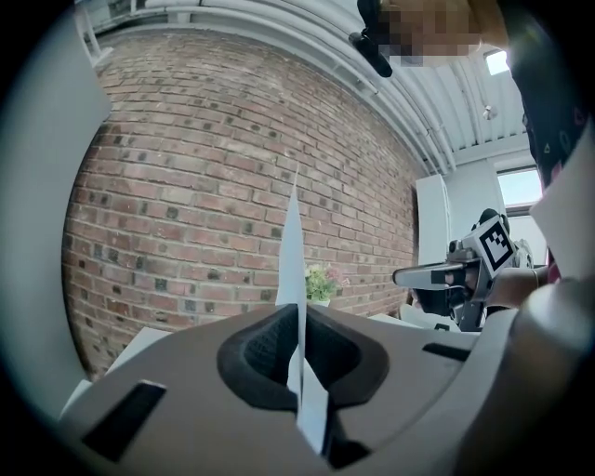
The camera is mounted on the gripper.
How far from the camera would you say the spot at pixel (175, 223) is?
37.5 cm.
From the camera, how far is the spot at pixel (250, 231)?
49.3 cm.
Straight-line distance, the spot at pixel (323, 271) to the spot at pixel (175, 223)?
50.6 cm.
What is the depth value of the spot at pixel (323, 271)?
42.1 cm.
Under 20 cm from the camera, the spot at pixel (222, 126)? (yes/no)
No.
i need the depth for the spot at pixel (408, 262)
114.9 cm.
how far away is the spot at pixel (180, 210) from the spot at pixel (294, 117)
68.3 cm.
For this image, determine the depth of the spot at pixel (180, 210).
38.4 cm.
